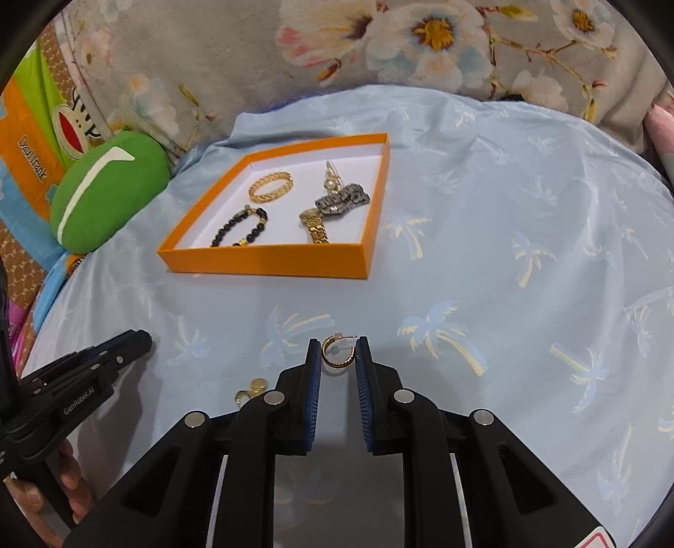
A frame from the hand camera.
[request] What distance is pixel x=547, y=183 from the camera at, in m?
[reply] Around 0.193 meters.
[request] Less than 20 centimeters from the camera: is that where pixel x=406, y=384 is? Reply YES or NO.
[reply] YES
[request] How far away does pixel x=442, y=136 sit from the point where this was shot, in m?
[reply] 0.276 meters or so.
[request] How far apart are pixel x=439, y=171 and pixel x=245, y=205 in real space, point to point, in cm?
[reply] 21.4 centimeters
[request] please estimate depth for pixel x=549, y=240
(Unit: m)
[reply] About 0.155 meters from the camera.
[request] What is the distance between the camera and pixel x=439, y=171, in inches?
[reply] Approximately 9.6 inches.
